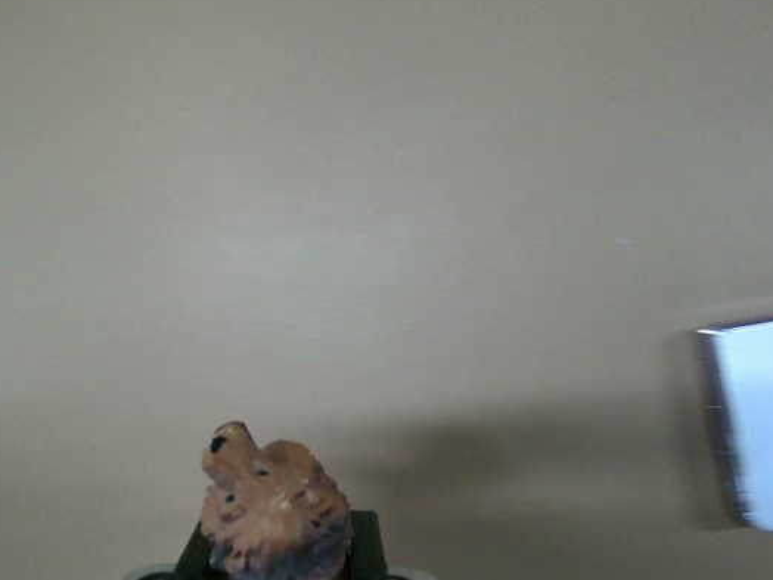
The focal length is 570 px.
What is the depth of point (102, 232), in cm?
28.4
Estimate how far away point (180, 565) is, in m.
0.128
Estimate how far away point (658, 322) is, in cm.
24.8
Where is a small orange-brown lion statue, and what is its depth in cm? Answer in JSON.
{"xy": [273, 533], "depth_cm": 12.7}
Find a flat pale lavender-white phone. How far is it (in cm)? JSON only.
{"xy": [748, 422], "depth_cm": 23.9}
